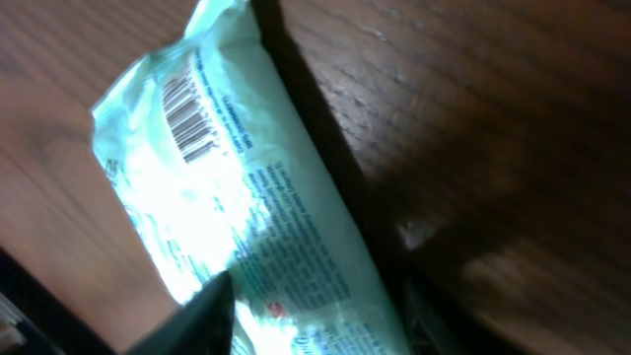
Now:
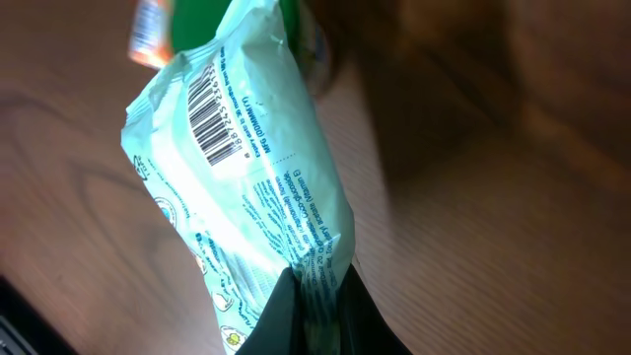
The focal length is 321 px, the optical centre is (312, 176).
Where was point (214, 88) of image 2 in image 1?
moved
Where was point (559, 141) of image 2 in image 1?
out of view
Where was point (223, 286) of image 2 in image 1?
moved
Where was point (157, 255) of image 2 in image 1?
[43, 169]
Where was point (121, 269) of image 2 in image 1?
[22, 194]
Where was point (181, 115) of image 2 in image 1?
moved
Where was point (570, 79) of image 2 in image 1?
out of view
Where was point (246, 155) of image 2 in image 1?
moved
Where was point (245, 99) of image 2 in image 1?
moved
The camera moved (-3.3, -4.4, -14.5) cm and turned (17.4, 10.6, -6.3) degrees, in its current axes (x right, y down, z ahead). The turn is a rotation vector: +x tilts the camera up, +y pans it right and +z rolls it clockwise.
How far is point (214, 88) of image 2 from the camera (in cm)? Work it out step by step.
Same point in image 1: it moved, so can't triangulate
Estimated depth ~ 7.9 cm
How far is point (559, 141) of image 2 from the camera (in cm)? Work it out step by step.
Same point in image 1: out of view, so can't triangulate
Estimated depth ~ 18.3 cm
